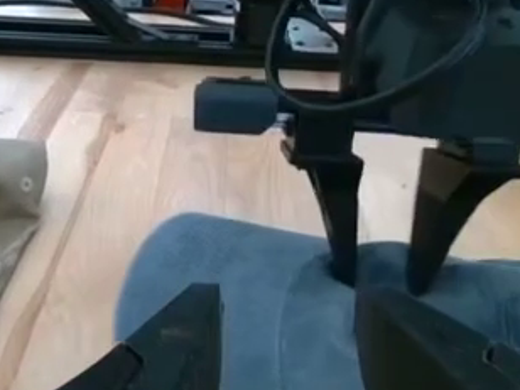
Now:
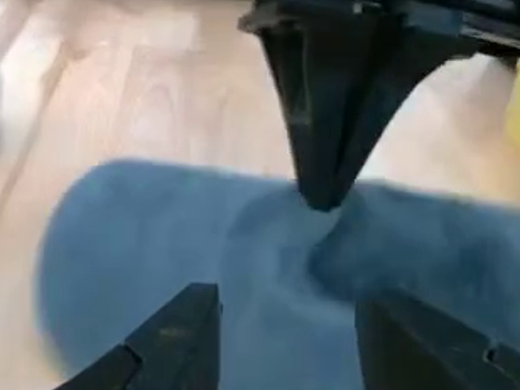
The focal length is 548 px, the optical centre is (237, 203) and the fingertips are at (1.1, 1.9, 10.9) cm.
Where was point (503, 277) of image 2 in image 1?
out of view
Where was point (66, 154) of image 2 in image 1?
[109, 223]
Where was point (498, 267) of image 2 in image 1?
out of view
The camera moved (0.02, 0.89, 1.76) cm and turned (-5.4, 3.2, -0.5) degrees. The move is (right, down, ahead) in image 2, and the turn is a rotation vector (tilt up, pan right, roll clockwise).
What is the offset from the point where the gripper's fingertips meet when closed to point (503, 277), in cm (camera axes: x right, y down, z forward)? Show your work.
In image 1: out of view, so can't triangulate
Depth by eye ≈ 22.0 cm
Right of the camera = (x − centre x) × depth ÷ focal length = (503 − 237) × 22.0 ÷ 548 = 10.7 cm
Down from the camera = (y − centre y) × depth ÷ focal length = (277 − 203) × 22.0 ÷ 548 = 3.0 cm
Offset = (right, down, depth) − fingertips = (10.7, 3.0, 22.0) − (1.1, 1.9, 10.9) = (9.6, 1.1, 11.1) cm
If I closed now, would that point be between the fingertips? no
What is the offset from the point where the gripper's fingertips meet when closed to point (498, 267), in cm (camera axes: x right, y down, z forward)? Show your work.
In image 1: out of view, so can't triangulate
Depth by eye ≈ 22.0 cm
Right of the camera = (x − centre x) × depth ÷ focal length = (498 − 237) × 22.0 ÷ 548 = 10.5 cm
Down from the camera = (y − centre y) × depth ÷ focal length = (267 − 203) × 22.0 ÷ 548 = 2.6 cm
Offset = (right, down, depth) − fingertips = (10.5, 2.6, 22.0) − (1.1, 1.9, 10.9) = (9.4, 0.7, 11.1) cm
If I closed now, would that point be between the fingertips? no
